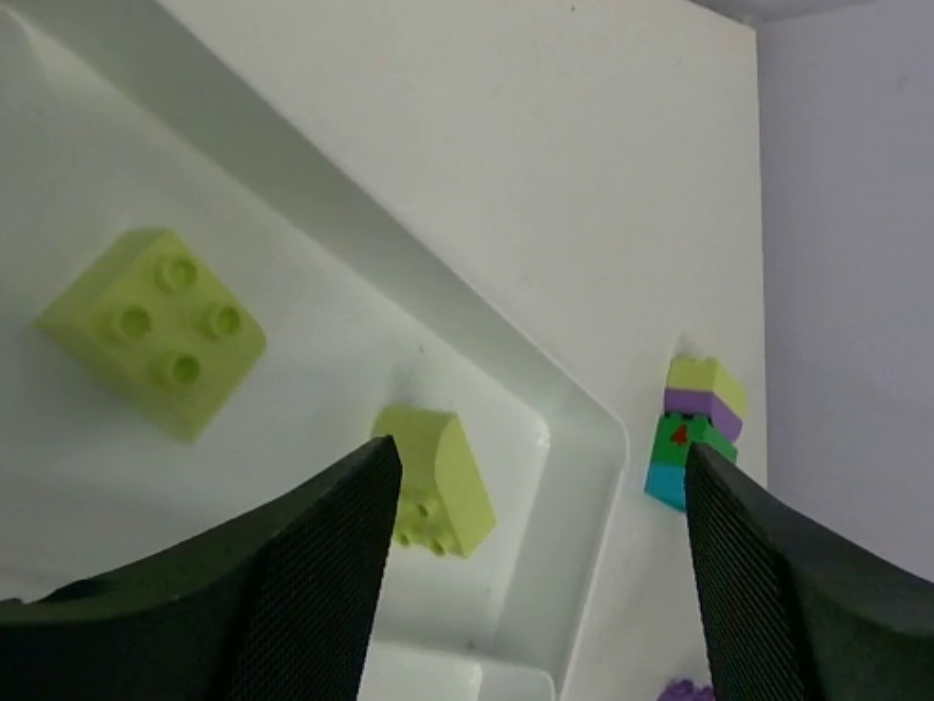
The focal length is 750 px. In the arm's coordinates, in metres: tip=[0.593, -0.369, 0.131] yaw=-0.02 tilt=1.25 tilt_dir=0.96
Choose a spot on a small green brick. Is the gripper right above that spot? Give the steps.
Small green brick: pixel (147, 316)
Going straight down, the gripper lands at: (214, 428)
Offset right in the image ≈ -0.032 m
Offset up in the image ≈ 0.028 m
Image right, in the arm's axes = (cos(yaw), sin(yaw)) = (cos(-0.02), sin(-0.02)) = (1.000, -0.020)
Image up, in the arm's axes = (-sin(yaw), cos(yaw)) = (0.020, 1.000)
Move = offset right × image right + offset up × image up = -0.032 × (1.000, -0.020) + 0.028 × (0.020, 1.000) = (-0.031, 0.029) m
Target = tip + move = (0.593, -0.369) + (-0.031, 0.029) = (0.562, -0.340) m
Distance to move = √((-0.031)² + 0.029²) = 0.042 m
Lined up (within 0.02 m)? 0.042 ≥ 0.02, so no
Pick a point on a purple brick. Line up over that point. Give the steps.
Purple brick: pixel (678, 401)
Going straight down, the gripper lands at: (214, 428)
Offset right in the image ≈ 0.306 m
Offset up in the image ≈ 0.003 m
Image right, in the arm's axes = (cos(yaw), sin(yaw)) = (cos(-0.02), sin(-0.02)) = (1.000, -0.020)
Image up, in the arm's axes = (-sin(yaw), cos(yaw)) = (0.020, 1.000)
Move = offset right × image right + offset up × image up = 0.306 × (1.000, -0.020) + 0.003 × (0.020, 1.000) = (0.306, -0.003) m
Target = tip + move = (0.593, -0.369) + (0.306, -0.003) = (0.899, -0.372) m
Distance to move = √(0.306² + (-0.003)²) = 0.306 m
Lined up already (within 0.02 m)? 0.306 ≥ 0.02, so no
